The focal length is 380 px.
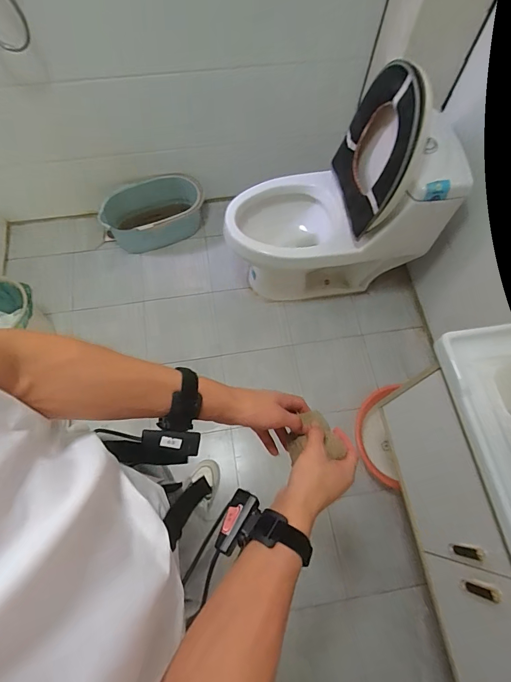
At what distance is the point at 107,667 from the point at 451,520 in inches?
49.04

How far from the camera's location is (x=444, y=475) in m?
1.26

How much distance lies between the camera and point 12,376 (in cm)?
34.2

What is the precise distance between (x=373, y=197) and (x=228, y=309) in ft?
2.72

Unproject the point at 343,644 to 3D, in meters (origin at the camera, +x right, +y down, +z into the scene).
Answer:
(0.276, 0.959, 1.191)

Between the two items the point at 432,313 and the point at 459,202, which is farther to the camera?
the point at 432,313

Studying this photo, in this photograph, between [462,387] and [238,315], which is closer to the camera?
[462,387]

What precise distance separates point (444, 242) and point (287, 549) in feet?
4.65

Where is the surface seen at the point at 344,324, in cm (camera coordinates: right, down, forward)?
(40.9, -7.7, 173.5)

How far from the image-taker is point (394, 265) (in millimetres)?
1466

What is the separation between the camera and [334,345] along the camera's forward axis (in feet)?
5.31

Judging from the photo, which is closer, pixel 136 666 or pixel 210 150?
pixel 136 666

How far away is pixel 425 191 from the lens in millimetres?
1108

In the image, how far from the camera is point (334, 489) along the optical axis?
452 mm

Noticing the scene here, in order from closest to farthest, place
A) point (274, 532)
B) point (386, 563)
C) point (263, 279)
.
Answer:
point (274, 532) → point (386, 563) → point (263, 279)

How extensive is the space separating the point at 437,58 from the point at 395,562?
5.365 ft

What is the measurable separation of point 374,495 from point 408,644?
0.42 m

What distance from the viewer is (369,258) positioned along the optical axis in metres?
1.35

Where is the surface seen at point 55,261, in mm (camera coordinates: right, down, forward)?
(-920, -365, 1739)

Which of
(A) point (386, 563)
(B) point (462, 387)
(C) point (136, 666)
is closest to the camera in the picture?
(C) point (136, 666)

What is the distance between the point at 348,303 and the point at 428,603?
113.8 centimetres

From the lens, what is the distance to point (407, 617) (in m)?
1.17

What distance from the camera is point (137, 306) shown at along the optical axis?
1697 millimetres
